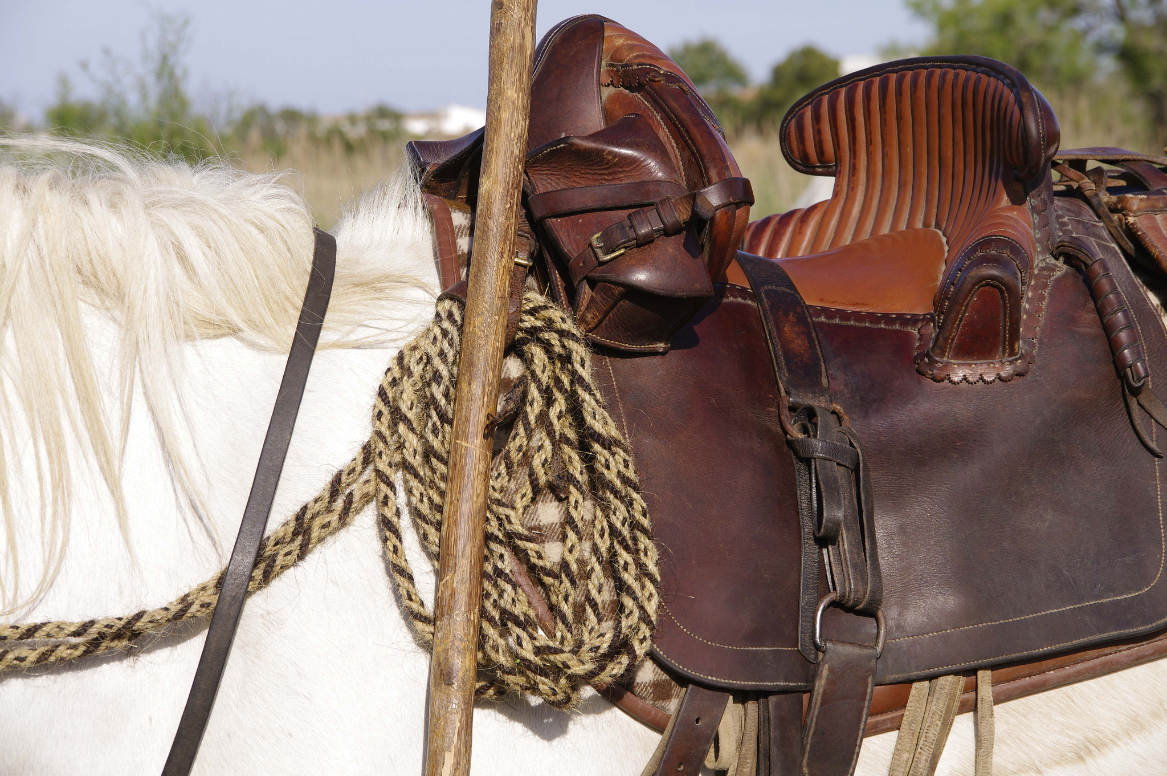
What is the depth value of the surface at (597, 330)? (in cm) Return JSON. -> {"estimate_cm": 66.9}
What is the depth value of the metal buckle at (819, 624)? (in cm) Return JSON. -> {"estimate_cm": 66.5}
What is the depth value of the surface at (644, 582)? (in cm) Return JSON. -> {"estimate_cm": 61.6}
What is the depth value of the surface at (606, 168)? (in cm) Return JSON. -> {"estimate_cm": 64.9}
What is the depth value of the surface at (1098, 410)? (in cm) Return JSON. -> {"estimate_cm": 76.4}
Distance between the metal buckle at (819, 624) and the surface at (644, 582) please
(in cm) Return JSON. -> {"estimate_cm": 14.1}
